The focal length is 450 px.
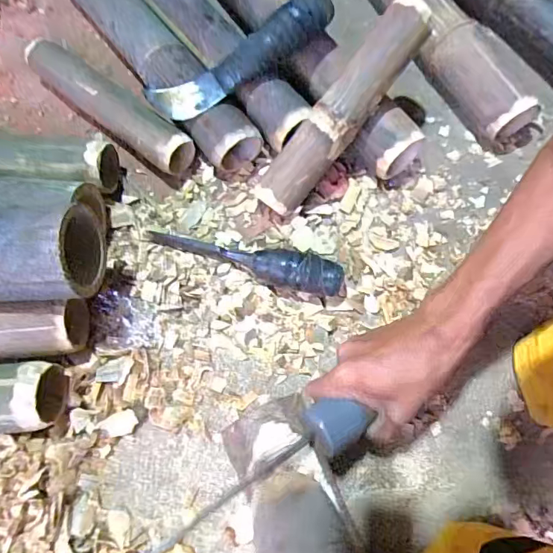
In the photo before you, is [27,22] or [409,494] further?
[27,22]

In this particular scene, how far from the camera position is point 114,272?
0.453 meters

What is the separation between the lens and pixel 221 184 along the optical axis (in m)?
0.490

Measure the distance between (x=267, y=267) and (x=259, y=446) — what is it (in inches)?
6.51

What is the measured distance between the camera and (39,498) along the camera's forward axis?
37.4 cm

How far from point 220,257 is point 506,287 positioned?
0.263 m

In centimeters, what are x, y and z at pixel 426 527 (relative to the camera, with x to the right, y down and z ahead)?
(13.0, 21.7, 39.3)

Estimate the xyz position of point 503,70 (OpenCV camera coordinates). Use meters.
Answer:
(0.238, -0.216, 0.476)

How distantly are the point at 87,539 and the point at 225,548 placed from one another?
0.115m

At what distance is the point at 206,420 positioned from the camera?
42.2cm

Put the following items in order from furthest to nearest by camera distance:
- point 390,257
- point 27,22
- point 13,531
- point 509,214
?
point 27,22, point 390,257, point 13,531, point 509,214

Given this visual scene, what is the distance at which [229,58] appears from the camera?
17.63 inches

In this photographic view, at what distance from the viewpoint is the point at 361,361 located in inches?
13.41

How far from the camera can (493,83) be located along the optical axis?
0.467m

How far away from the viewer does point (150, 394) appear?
16.79 inches

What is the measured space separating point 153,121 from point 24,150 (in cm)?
12.6

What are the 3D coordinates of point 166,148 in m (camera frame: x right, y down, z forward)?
(-0.109, -0.127, 0.450)

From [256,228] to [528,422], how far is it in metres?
0.318

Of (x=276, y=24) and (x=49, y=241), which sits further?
(x=276, y=24)

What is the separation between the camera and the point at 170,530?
0.390m

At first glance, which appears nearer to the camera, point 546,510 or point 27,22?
point 546,510

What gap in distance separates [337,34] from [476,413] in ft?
1.534

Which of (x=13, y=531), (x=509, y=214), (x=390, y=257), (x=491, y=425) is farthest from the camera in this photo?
(x=390, y=257)
